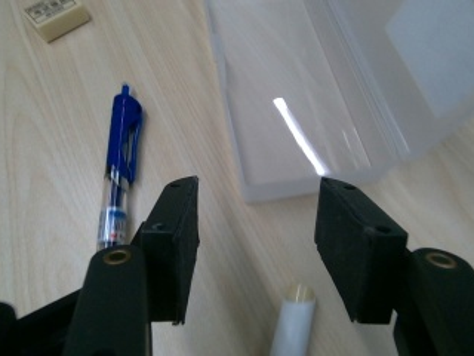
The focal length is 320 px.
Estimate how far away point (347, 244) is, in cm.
7.9
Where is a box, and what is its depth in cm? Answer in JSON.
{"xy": [298, 111], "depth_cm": 17.9}
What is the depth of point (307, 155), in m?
0.17
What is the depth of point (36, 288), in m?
0.14
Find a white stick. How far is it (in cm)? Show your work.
Location: (294, 328)
Edge pixels: (279, 318), (311, 325)
Size in pixels = sqrt((311 - 279)**2 + (325 - 318)**2) = 33 px
Real size ~ 1.2 cm
Depth = focal length * real size / size in pixels = 320 * 1.2 / 33 = 11.6 cm
